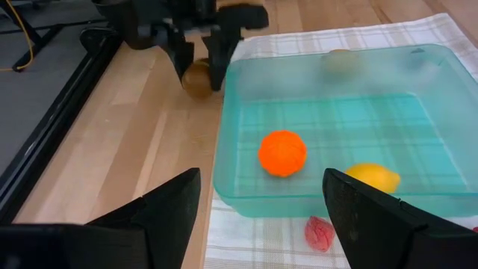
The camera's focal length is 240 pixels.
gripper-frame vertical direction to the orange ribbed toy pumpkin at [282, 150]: Down.
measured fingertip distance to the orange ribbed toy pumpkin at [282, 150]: 15 centimetres.
